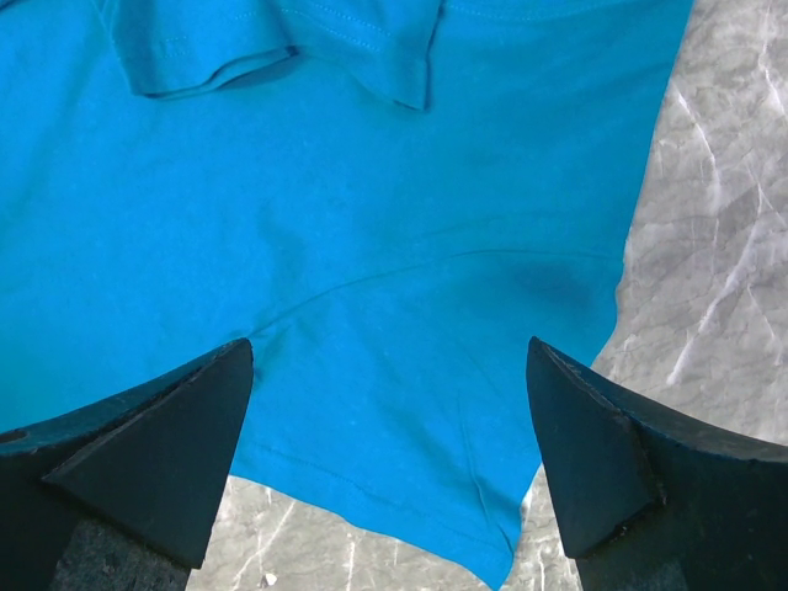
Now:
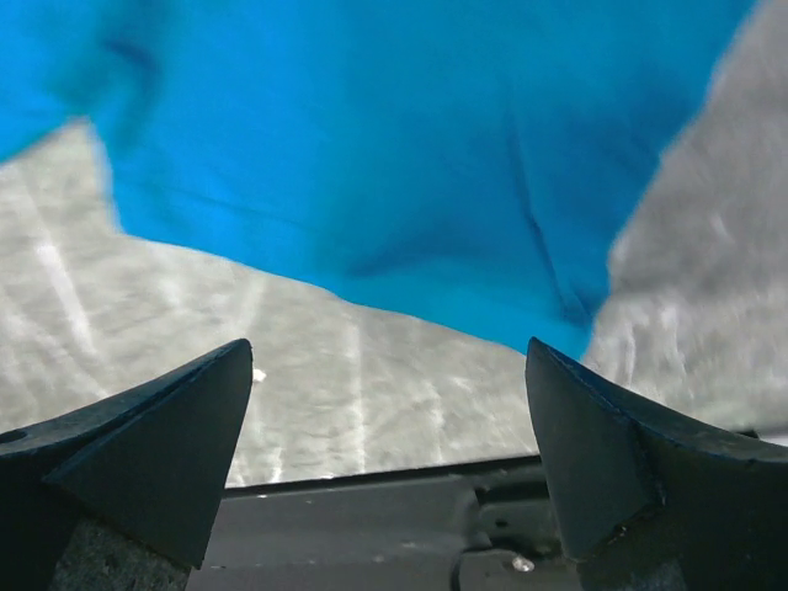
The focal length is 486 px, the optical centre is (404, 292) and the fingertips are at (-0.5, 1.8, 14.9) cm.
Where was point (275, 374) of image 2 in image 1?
[285, 579]
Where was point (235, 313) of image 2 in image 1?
[266, 527]
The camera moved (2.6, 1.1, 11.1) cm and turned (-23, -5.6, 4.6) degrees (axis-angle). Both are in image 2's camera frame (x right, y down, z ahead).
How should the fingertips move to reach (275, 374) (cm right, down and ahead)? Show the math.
In image 1: (285, 579)
Lens distortion: small
Corrected for the turn = (285, 579) rotated by (23, 5.6, -4.6) degrees = (360, 359)
Shift in x = 360 - 275 = 85 px
Pixels from centre = 360 - 404 = -44 px
Depth = (focal length * move right - pixels from centre * move ahead) / shift = (486 * 2.6 - (-44) * 11.1) / 85 = (1263.6 - (-488.4)) / 85 = 1752 / 85 = 20.6 cm
Right of the camera = (x - centre x) * depth / focal length = (275 - 404) * 20.6 / 486 = -5.5 cm
Down from the camera = (y - centre y) * depth / focal length = (374 - 292) * 20.6 / 486 = 3.5 cm
From the fingertips = (right, down, depth) - fingertips = (-5.5, 3.5, 20.6) - (-0.5, 1.8, 14.9) = (-5.0, 1.7, 5.7) cm
Between the fingers? no
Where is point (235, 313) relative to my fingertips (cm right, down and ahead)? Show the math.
In image 1: (266, 527)
Lens distortion: small
Corrected for the turn = (266, 527) rotated by (23, 5.6, -4.6) degrees = (337, 321)
Shift in x = 337 - 235 = 102 px
Pixels from centre = 337 - 404 = -67 px
Depth = (focal length * move right - pixels from centre * move ahead) / shift = (486 * 2.6 - (-67) * 11.1) / 102 = (1263.6 - (-743.7)) / 102 = 2007.3 / 102 = 19.7 cm
Right of the camera = (x - centre x) * depth / focal length = (235 - 404) * 19.7 / 486 = -6.9 cm
Down from the camera = (y - centre y) * depth / focal length = (313 - 292) * 19.7 / 486 = 0.9 cm
From the fingertips = (right, down, depth) - fingertips = (-6.9, 0.9, 19.7) - (-0.5, 1.8, 14.9) = (-6.4, -0.9, 4.8) cm
Between the fingers? no
